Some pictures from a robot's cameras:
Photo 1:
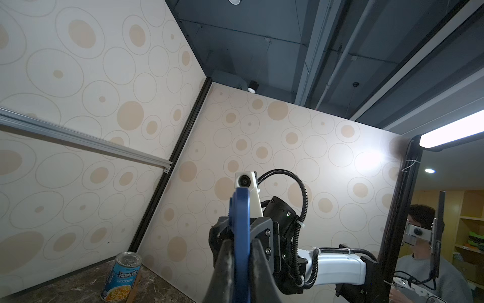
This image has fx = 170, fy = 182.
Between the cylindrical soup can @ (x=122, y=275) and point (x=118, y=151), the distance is 37.7 centimeters.
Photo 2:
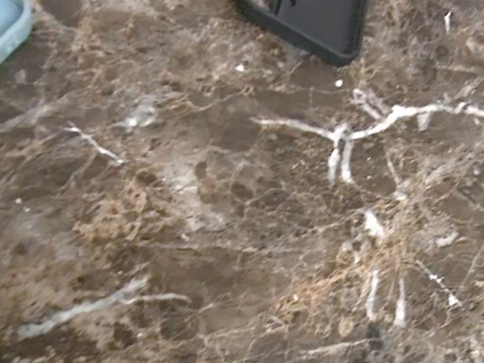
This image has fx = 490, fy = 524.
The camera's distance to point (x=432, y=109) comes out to 28.3 centimeters.
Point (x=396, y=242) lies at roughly 24.5 centimeters from the camera.
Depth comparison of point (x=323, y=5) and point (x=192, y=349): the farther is point (x=323, y=5).
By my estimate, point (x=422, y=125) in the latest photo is 27.7 centimeters from the camera.
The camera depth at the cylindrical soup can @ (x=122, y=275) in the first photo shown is 54.0 centimeters.
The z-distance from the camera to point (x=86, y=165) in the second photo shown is 22.4 centimeters.
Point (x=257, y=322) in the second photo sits 21.4 centimeters from the camera.
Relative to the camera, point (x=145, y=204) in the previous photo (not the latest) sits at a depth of 84.9 centimeters.
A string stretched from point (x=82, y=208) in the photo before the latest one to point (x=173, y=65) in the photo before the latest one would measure 60.0 centimeters.
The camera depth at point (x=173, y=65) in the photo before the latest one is 72.4 centimeters.
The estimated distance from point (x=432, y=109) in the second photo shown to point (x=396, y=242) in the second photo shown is 8.6 centimeters.
